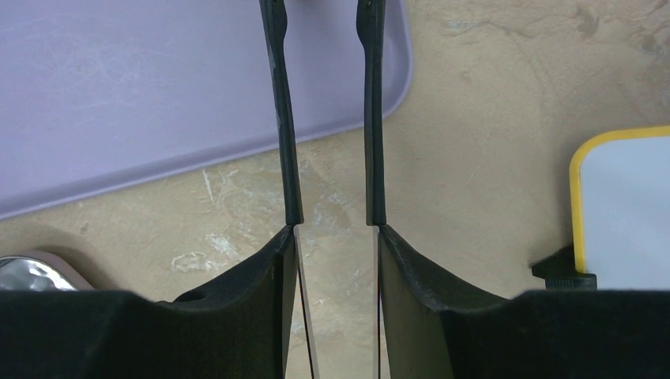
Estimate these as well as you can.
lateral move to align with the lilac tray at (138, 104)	Left 11 centimetres.
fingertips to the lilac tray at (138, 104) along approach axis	7 centimetres.
